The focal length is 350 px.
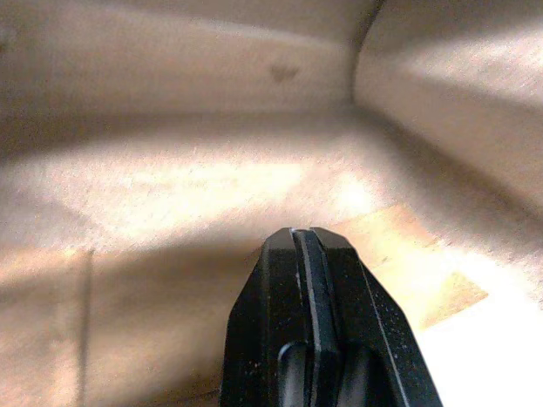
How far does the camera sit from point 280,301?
6.4 cm

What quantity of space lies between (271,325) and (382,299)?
0.02 meters

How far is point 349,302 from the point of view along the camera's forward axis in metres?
0.07

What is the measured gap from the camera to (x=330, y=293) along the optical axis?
7.1 cm

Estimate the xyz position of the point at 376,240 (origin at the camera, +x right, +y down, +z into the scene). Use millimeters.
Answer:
(37, 13, 120)

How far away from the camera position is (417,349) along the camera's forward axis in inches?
2.44

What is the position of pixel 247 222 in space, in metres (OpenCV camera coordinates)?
(-0.007, 0.006, 0.108)

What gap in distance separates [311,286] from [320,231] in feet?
0.06

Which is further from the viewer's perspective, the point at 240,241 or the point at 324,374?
the point at 240,241

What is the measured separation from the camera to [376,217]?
0.13 metres

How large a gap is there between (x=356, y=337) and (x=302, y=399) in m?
0.01

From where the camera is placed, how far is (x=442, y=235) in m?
0.12

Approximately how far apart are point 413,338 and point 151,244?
0.07 m

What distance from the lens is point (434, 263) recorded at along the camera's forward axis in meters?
0.11

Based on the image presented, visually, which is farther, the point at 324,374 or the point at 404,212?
the point at 404,212

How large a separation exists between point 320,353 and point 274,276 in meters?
0.02

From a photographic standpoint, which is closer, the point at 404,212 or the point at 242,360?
the point at 242,360

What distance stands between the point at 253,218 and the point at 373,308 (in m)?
0.06

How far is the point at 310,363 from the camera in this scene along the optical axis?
58mm

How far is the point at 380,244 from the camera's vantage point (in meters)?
0.12

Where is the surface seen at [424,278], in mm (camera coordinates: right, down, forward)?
(49, 24, 111)
